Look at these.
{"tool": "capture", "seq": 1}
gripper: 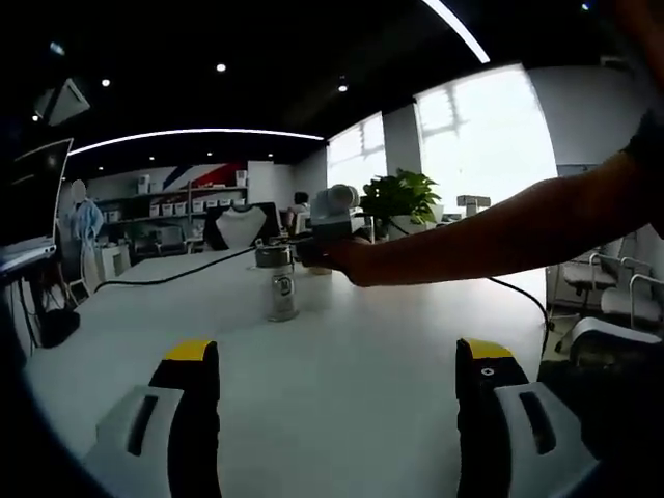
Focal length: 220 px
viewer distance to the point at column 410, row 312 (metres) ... 0.251
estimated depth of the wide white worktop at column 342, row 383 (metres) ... 0.135
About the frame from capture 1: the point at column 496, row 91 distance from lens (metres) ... 1.491
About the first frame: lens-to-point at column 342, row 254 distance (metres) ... 0.299
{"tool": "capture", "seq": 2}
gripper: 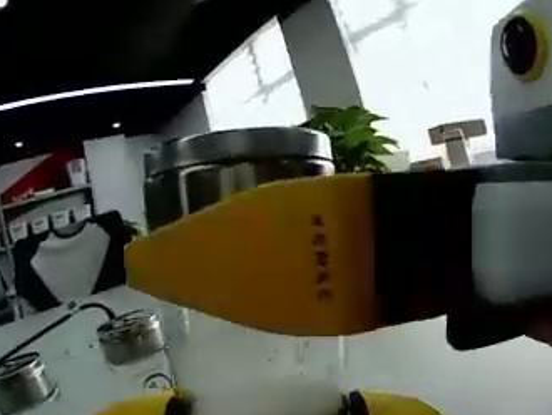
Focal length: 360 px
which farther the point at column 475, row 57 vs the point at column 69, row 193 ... point at column 69, row 193
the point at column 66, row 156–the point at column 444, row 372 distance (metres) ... 5.434
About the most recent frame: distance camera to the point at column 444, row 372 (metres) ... 0.197
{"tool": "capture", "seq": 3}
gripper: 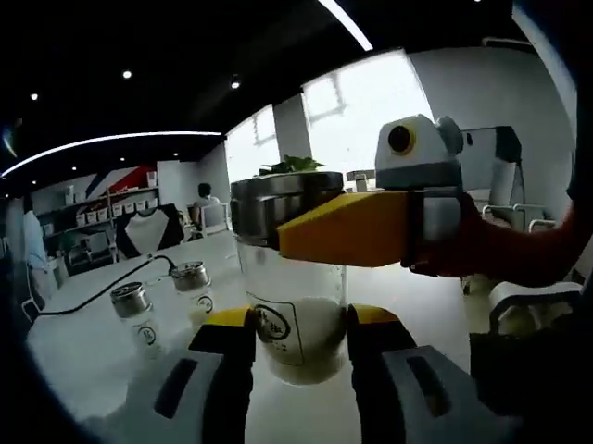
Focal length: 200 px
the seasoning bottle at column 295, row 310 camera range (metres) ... 0.079
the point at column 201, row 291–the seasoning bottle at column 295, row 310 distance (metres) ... 0.155
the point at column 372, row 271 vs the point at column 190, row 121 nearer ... point at column 372, row 271
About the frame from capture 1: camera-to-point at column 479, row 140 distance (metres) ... 1.879
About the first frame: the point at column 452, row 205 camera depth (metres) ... 2.315
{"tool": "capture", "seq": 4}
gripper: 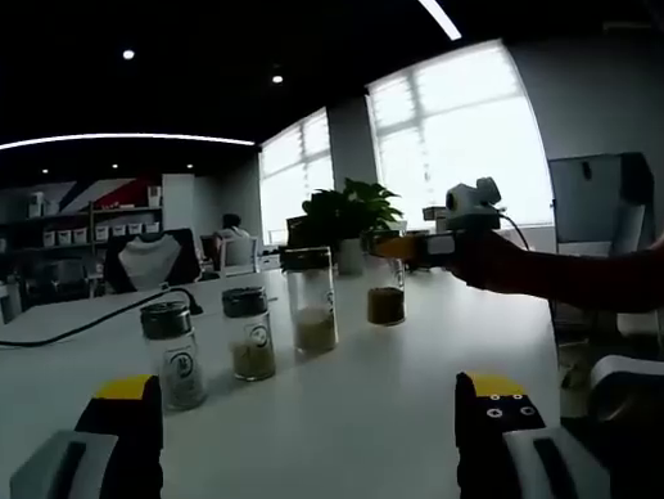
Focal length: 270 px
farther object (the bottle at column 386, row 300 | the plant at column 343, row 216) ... plant
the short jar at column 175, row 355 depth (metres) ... 0.170
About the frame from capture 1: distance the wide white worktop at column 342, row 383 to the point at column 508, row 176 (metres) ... 2.487
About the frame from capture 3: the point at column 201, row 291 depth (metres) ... 0.184
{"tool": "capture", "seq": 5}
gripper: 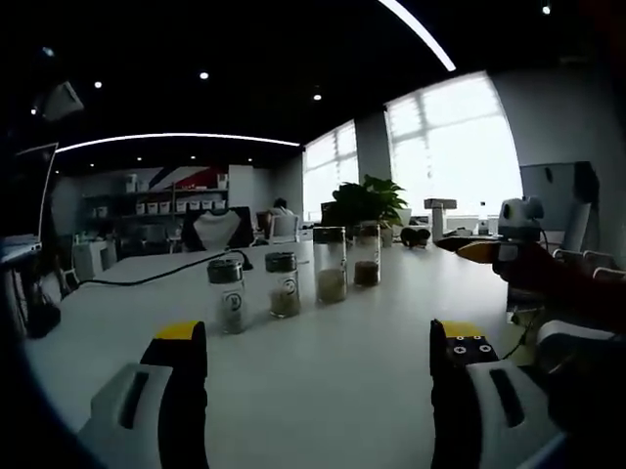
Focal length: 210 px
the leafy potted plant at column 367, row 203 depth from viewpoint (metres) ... 0.981
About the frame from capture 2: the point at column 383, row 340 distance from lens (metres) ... 0.272
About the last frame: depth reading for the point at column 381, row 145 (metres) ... 2.688
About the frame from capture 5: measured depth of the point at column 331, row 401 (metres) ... 0.114
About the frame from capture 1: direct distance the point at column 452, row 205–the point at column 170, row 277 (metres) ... 2.654
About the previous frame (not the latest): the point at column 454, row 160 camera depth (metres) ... 2.219
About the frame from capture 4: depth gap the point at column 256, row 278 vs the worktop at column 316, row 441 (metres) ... 0.935
